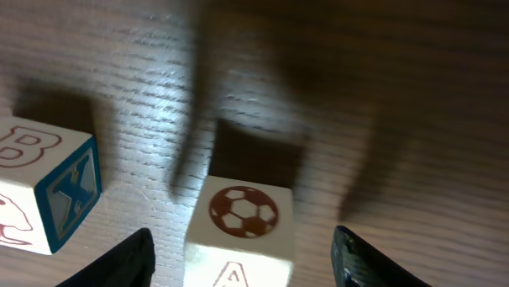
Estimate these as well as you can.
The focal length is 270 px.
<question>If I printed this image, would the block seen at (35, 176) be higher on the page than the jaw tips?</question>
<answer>Yes.</answer>
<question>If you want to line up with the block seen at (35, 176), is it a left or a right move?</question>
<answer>Left.</answer>
